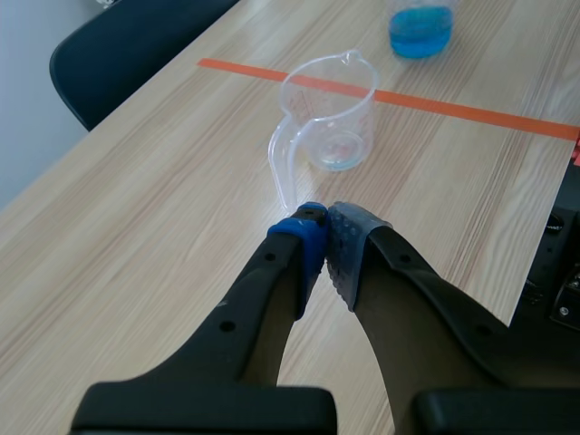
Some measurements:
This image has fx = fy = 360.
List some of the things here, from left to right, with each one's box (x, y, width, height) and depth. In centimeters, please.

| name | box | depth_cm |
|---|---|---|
| black chair | [50, 0, 188, 130] | 60.9 |
| orange tape strip | [198, 58, 382, 82] | 38.5 |
| clear plastic measuring cup | [268, 51, 111, 161] | 38.0 |
| beaker with blue liquid | [387, 0, 71, 59] | 43.2 |

